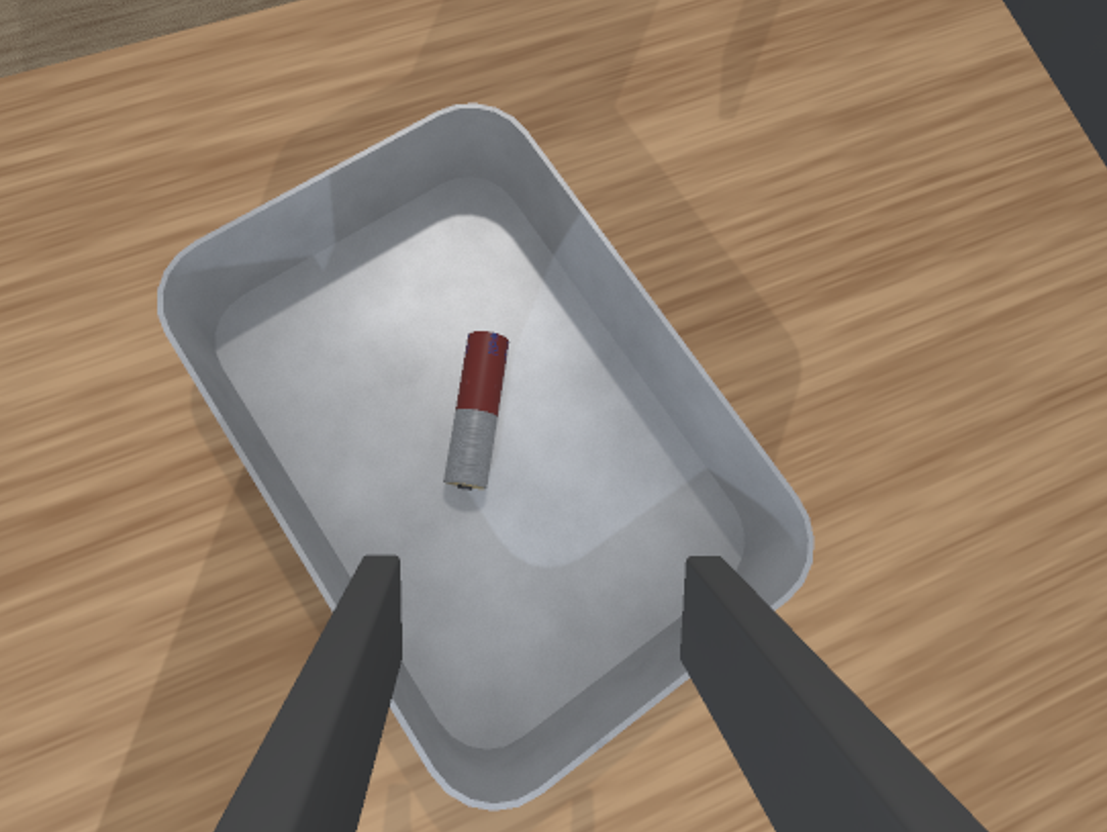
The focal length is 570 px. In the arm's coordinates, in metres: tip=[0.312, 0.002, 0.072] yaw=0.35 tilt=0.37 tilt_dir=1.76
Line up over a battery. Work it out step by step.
Battery: at (476, 411)
Spot straight below the gripper: (495, 566)
Gap right in the image ≈ -0.008 m
Gap up in the image ≈ 0.063 m
Image right, in the arm's axes = (cos(yaw), sin(yaw)) = (cos(0.35), sin(0.35)) = (0.939, 0.343)
Image up, in the arm's axes = (-sin(yaw), cos(yaw)) = (-0.343, 0.939)
Move = gap right · image right + gap up · image up = -0.008 · (0.939, 0.343) + 0.063 · (-0.343, 0.939) = (-0.029, 0.056) m
New position = tip + move = (0.312, 0.002) + (-0.029, 0.056) = (0.283, 0.058) m
Distance to move = √((-0.029)² + 0.056²) = 0.063 m
Lined up before moving (within 0.02 m)? 0.063 ≥ 0.02, so no
